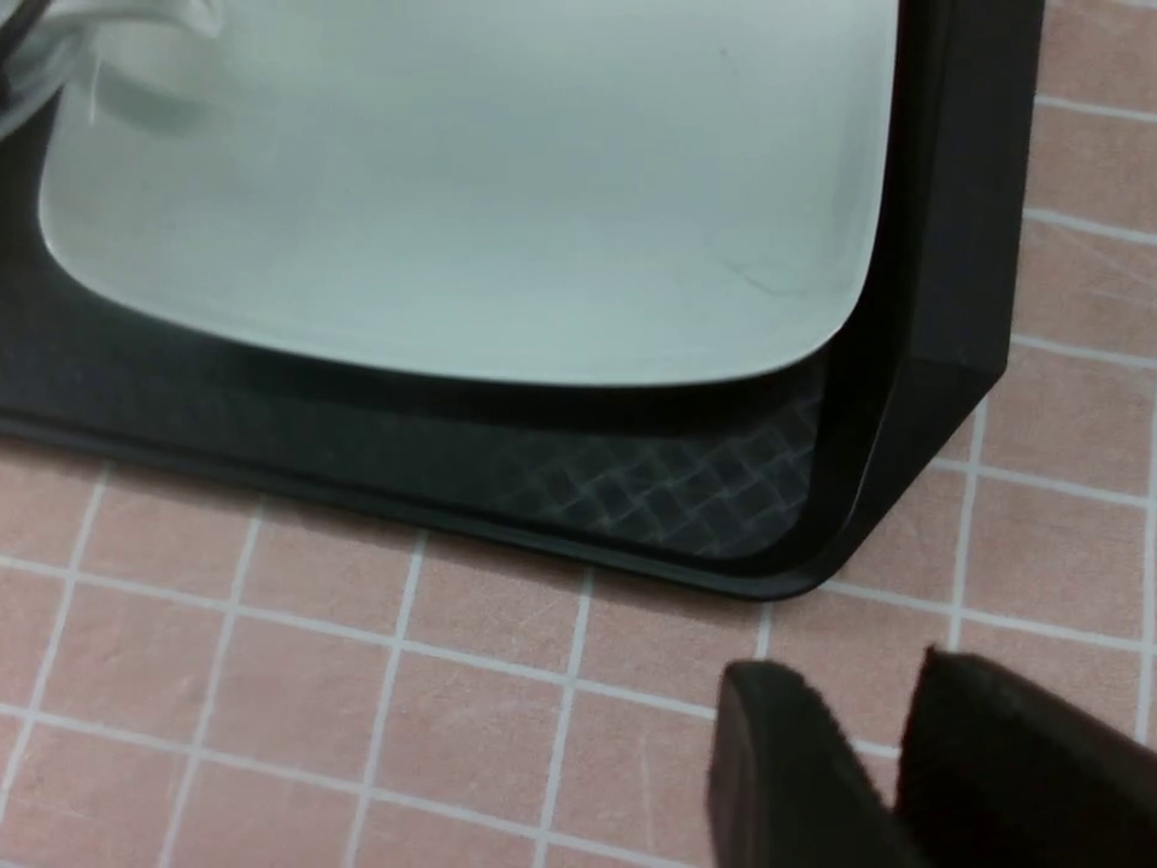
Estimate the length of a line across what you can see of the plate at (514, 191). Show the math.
Real span ≈ 24.6 cm
Edges: (40, 192), (880, 192)
Span in the image = 880 - 40 = 840 px
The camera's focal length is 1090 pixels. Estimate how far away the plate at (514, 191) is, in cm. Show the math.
Depth = focal length * real span / span in the image = 1090 * 24.6 / 840 = 31.9 cm
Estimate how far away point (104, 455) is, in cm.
32.8
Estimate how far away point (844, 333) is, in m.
0.317
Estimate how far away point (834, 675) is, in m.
0.302
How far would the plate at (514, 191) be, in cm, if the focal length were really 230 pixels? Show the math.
Depth = focal length * real span / span in the image = 230 * 24.6 / 840 = 6.7 cm
